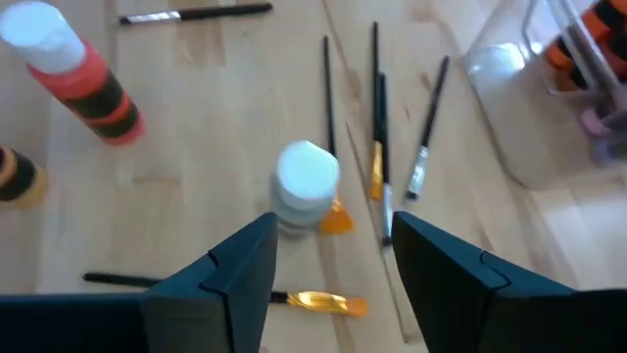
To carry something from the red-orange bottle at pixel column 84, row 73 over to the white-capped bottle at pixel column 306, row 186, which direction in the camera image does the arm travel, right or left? right
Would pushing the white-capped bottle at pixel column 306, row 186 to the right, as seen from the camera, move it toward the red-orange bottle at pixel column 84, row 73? no
